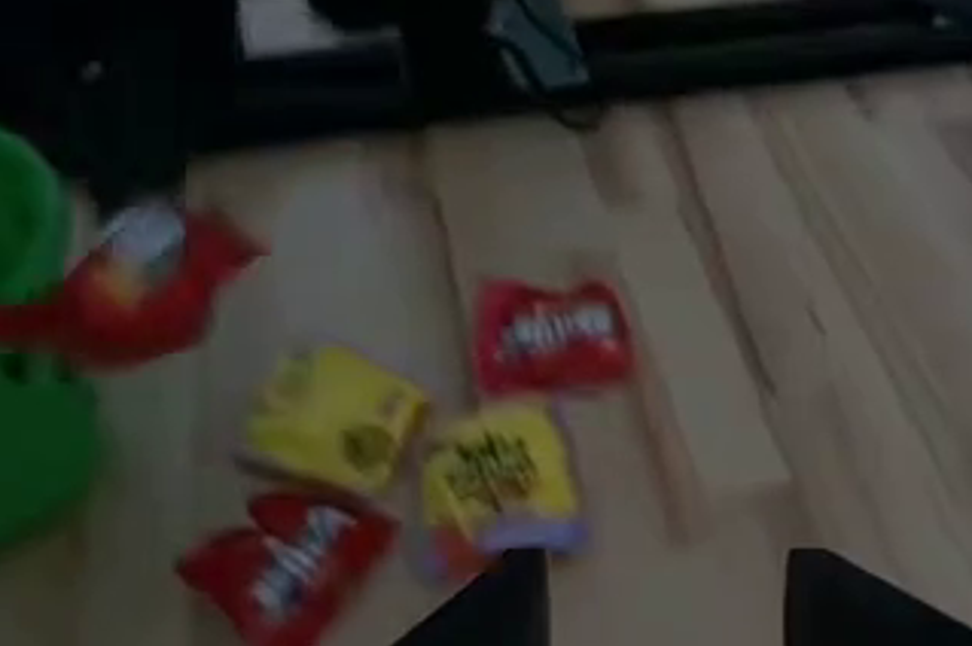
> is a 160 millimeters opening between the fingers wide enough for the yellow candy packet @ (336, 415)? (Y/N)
Y.
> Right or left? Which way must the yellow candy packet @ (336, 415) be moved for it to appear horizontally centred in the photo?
Right.
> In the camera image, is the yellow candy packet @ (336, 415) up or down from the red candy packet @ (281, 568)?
Up.
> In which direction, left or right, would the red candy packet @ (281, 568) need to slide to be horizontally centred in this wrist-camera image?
Right.
